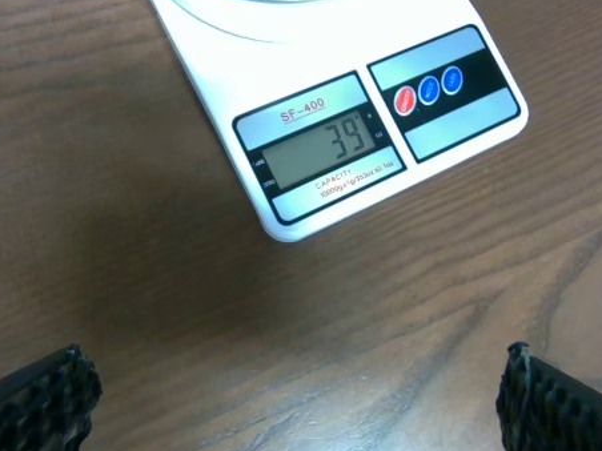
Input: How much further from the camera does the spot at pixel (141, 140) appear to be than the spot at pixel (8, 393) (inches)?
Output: about 5.5 in
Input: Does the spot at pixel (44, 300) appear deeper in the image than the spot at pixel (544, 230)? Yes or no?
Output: no
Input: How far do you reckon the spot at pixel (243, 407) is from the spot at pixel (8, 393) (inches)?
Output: about 5.0 in
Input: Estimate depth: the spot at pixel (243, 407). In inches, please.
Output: about 7.3 in
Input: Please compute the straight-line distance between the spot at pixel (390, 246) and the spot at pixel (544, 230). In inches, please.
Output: about 3.2 in
